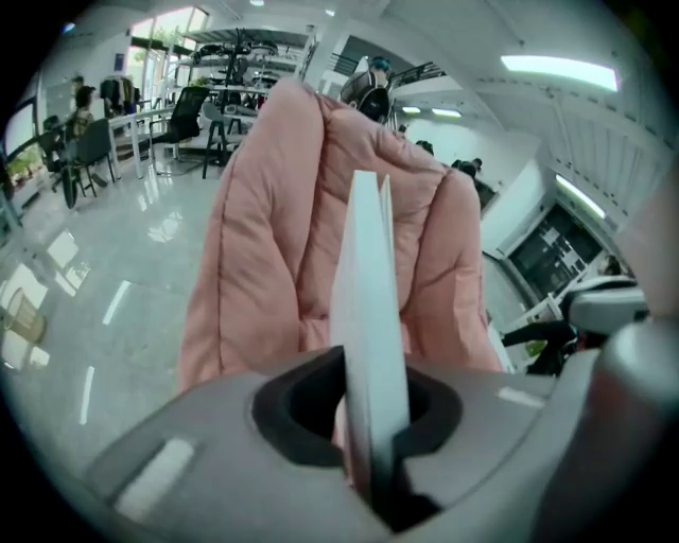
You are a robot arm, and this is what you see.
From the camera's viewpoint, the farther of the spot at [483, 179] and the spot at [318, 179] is the spot at [483, 179].
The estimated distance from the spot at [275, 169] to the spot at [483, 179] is four hundred three centimetres.
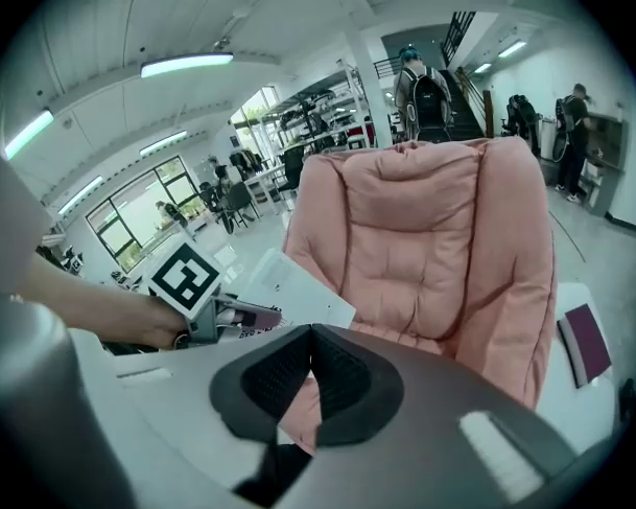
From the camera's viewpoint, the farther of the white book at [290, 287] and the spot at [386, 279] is the spot at [386, 279].
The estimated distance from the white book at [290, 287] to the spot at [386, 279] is thirty-one centimetres.
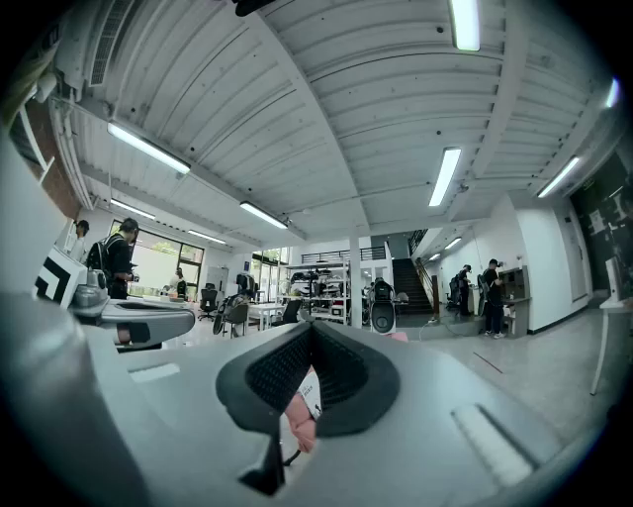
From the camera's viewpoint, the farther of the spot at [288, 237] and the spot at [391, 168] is the spot at [288, 237].
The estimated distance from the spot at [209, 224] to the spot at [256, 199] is two hundred one centimetres.
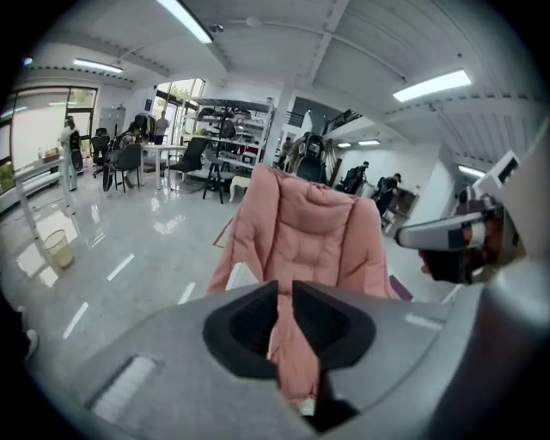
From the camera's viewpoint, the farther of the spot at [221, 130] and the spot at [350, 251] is the spot at [221, 130].
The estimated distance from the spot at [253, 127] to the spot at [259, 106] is forty-one centimetres.
